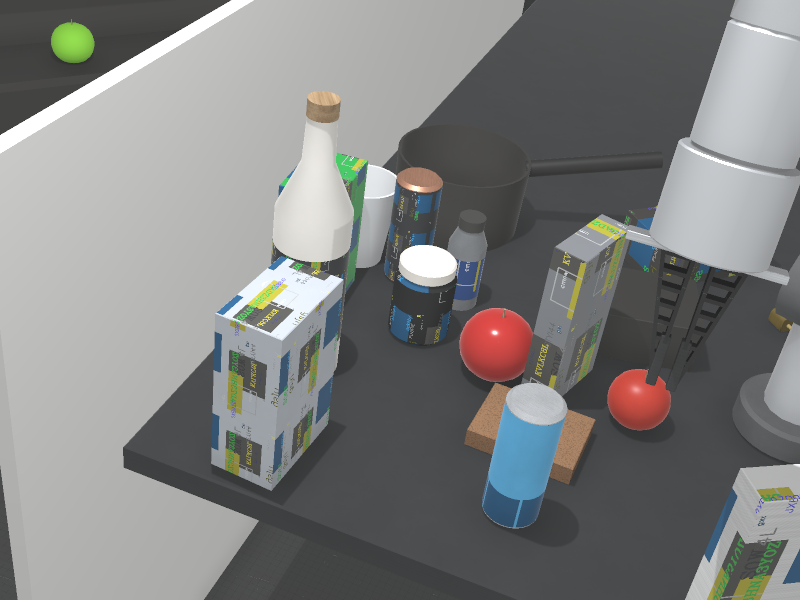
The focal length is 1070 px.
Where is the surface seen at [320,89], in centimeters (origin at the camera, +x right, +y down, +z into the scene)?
(-11.3, -29.8, 151.4)

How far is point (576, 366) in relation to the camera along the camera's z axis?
112.3 cm

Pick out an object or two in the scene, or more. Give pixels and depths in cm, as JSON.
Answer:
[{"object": "pot", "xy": [493, 167], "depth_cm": 143.4}, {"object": "box", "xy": [274, 370], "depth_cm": 89.1}]

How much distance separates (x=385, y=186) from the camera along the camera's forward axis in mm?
1280

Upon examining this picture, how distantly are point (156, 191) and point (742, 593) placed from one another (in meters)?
0.71

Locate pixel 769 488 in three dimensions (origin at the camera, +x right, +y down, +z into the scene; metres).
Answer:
(0.273, 0.139, 0.790)

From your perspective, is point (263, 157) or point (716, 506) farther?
point (263, 157)

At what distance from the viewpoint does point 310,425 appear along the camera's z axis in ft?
3.30

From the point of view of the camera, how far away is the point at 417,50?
1899mm

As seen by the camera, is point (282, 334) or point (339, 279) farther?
point (339, 279)

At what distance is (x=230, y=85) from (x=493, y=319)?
42.1 cm

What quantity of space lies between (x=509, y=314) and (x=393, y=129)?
86.5cm

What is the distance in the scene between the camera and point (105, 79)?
101.6 cm

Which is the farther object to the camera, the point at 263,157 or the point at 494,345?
the point at 263,157

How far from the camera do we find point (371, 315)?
120.8 cm

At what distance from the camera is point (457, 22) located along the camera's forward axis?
82.45 inches

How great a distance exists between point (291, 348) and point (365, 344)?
274 millimetres

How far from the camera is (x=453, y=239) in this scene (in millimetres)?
1198
